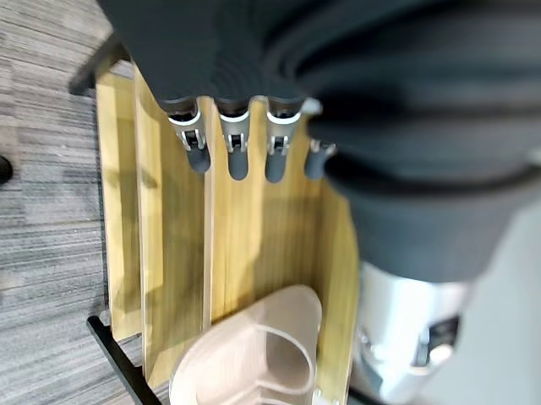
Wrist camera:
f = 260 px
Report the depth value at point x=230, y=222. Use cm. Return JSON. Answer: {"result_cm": 30.7}
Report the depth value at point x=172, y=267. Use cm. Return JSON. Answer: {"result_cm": 43.2}
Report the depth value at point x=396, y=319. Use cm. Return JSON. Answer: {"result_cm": 7.9}
